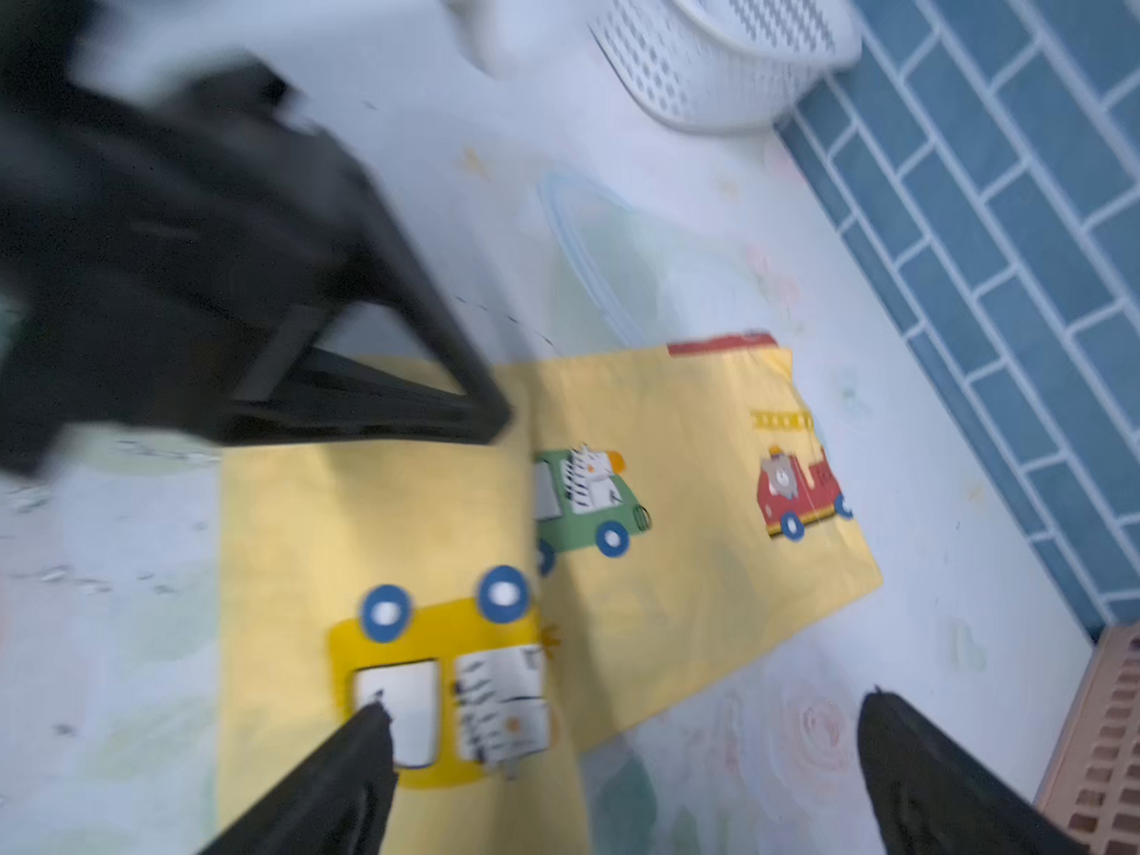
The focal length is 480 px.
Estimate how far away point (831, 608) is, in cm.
32.0
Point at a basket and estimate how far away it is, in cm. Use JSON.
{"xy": [717, 63], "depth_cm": 36.0}
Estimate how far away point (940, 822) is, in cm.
7.3
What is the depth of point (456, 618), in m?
0.186
